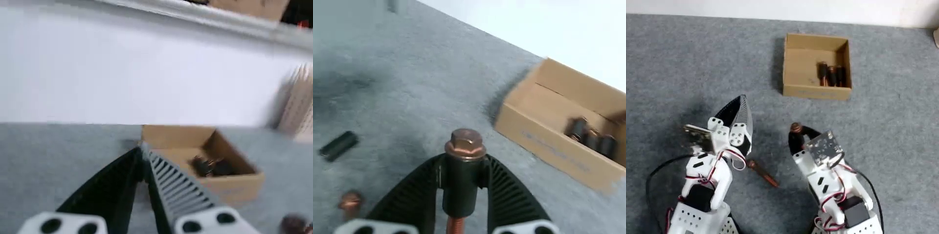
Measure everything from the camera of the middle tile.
Judging by the image, how wide do you think the loose sleeve at <338, 145> is? In cm, please. Just the number. 1.7
I'd like to know which is nearer the camera: the copper bolt at <466, 142> or the loose sleeve at <338, 145>. copper bolt
Say how far the black sleeve at <461, 193> is from the loose sleeve at <338, 145>. In cm, please. Just the number. 17.0
